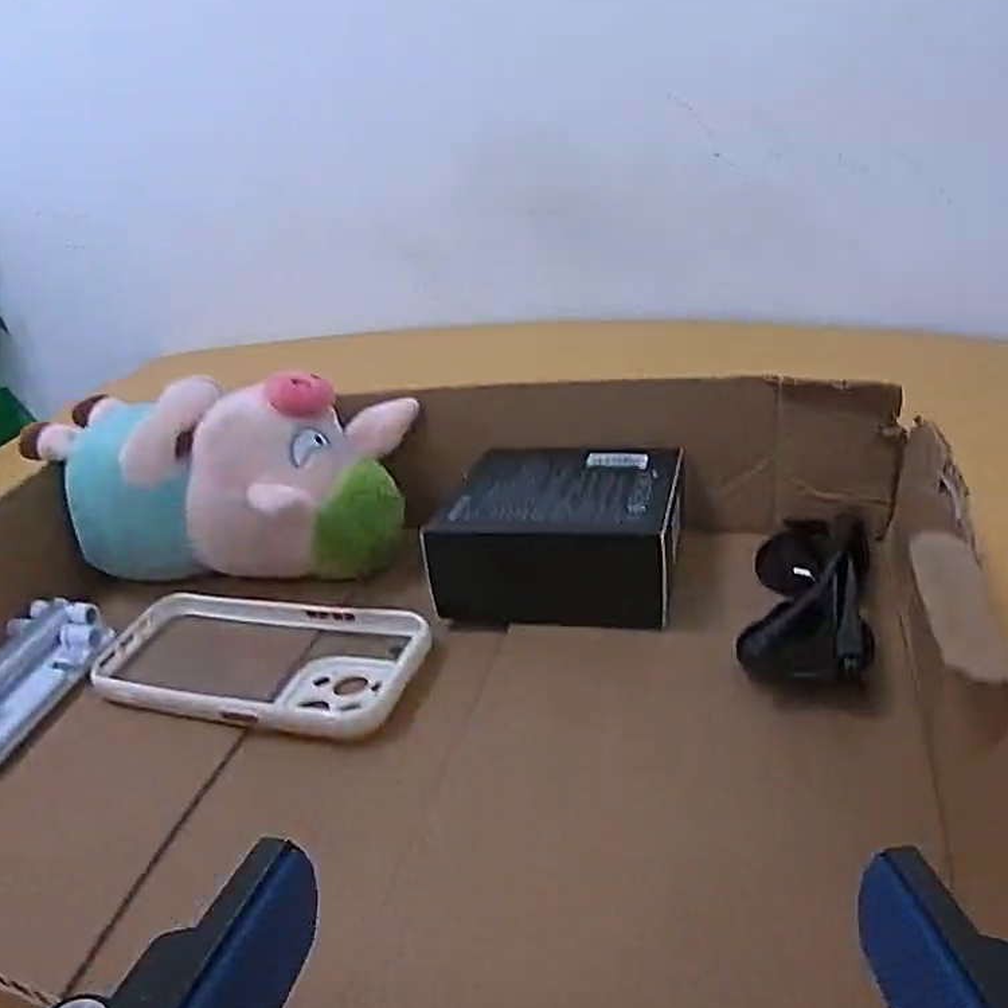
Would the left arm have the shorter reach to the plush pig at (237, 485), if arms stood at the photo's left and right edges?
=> yes
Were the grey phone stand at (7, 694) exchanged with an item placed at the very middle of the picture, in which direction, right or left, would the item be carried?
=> left
